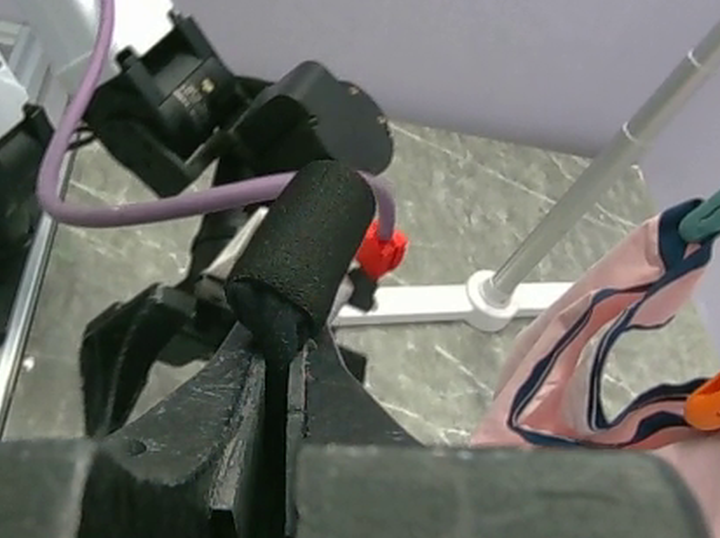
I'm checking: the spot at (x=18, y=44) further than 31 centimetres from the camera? yes
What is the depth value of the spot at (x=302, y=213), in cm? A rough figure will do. about 13 centimetres
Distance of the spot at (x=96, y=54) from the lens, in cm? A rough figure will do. about 33 centimetres
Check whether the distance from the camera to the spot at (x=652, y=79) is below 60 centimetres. no
